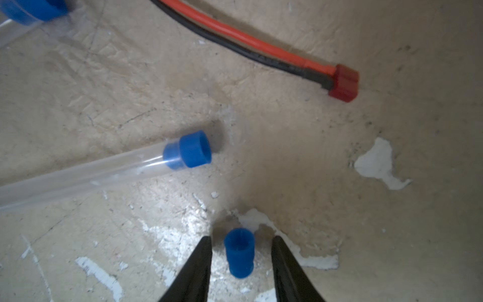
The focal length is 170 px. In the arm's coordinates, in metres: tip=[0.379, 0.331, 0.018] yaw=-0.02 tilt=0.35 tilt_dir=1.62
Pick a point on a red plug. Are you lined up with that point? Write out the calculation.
Red plug: pixel (343, 83)
Where the gripper would land: (241, 247)
Offset right in the image ~ 0.044 m
Offset up in the image ~ 0.080 m
Image right, in the arm's axes = (cos(yaw), sin(yaw)) = (cos(-0.02), sin(-0.02)) = (1.000, -0.020)
Image up, in the arm's axes = (-sin(yaw), cos(yaw)) = (0.020, 1.000)
Move = offset right * image right + offset up * image up = 0.044 * (1.000, -0.020) + 0.080 * (0.020, 1.000) = (0.046, 0.079) m
Goal = tip + move = (0.379, 0.331) + (0.046, 0.079) = (0.425, 0.410) m
Distance to move = sqrt(0.046**2 + 0.079**2) = 0.091 m
Lined up (within 0.02 m)? 0.091 >= 0.02, so no
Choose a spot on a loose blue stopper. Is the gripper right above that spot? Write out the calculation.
Loose blue stopper: pixel (239, 252)
Where the gripper would land: (241, 247)
Offset right in the image ~ -0.001 m
Offset up in the image ~ 0.004 m
Image right, in the arm's axes = (cos(yaw), sin(yaw)) = (cos(-0.02), sin(-0.02)) = (1.000, -0.020)
Image up, in the arm's axes = (-sin(yaw), cos(yaw)) = (0.020, 1.000)
Move = offset right * image right + offset up * image up = -0.001 * (1.000, -0.020) + 0.004 * (0.020, 1.000) = (-0.001, 0.004) m
Goal = tip + move = (0.379, 0.331) + (-0.001, 0.004) = (0.378, 0.335) m
Distance to move = sqrt((-0.001)**2 + 0.004**2) = 0.004 m
Lined up (within 0.02 m)? 0.004 < 0.02, so yes
